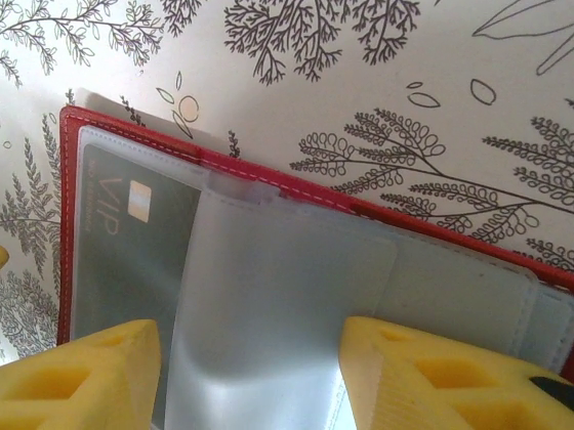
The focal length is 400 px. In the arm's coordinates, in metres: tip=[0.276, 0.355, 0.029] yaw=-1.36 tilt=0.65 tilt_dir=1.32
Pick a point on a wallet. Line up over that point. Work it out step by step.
Wallet: at (249, 260)
Going straight down, the gripper lands at: (256, 334)
Gap right in the image ~ -0.001 m
Gap up in the image ~ 0.019 m
Image right, in the arm's axes = (cos(yaw), sin(yaw)) = (cos(-1.36), sin(-1.36)) = (0.209, -0.978)
Image up, in the arm's axes = (-sin(yaw), cos(yaw)) = (0.978, 0.209)
Move = gap right * image right + gap up * image up = -0.001 * (0.209, -0.978) + 0.019 * (0.978, 0.209) = (0.018, 0.005) m
New position = tip + move = (0.276, 0.355) + (0.018, 0.005) = (0.294, 0.360) m
Distance to move = sqrt(0.018**2 + 0.005**2) = 0.019 m
Lined up to begin with (within 0.02 m)? 0.019 < 0.02, so yes
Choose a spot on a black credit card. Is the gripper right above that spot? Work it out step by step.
Black credit card: at (137, 212)
Going straight down, the gripper lands at: (256, 334)
Gap right in the image ~ -0.043 m
Gap up in the image ~ 0.024 m
Image right, in the arm's axes = (cos(yaw), sin(yaw)) = (cos(-1.36), sin(-1.36)) = (0.209, -0.978)
Image up, in the arm's axes = (-sin(yaw), cos(yaw)) = (0.978, 0.209)
Move = gap right * image right + gap up * image up = -0.043 * (0.209, -0.978) + 0.024 * (0.978, 0.209) = (0.014, 0.047) m
New position = tip + move = (0.276, 0.355) + (0.014, 0.047) = (0.290, 0.402) m
Distance to move = sqrt(0.014**2 + 0.047**2) = 0.049 m
Lined up (within 0.02 m)? 0.049 >= 0.02, so no
